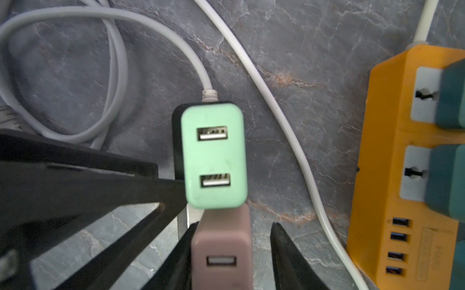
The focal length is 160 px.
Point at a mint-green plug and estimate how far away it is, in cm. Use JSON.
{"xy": [213, 155], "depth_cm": 6.7}
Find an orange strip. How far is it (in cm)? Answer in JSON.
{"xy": [392, 150], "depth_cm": 11.1}
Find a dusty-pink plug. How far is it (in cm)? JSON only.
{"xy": [221, 250], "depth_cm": 6.7}
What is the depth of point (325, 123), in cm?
14.1
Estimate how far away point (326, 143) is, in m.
0.141
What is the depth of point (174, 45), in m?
0.144
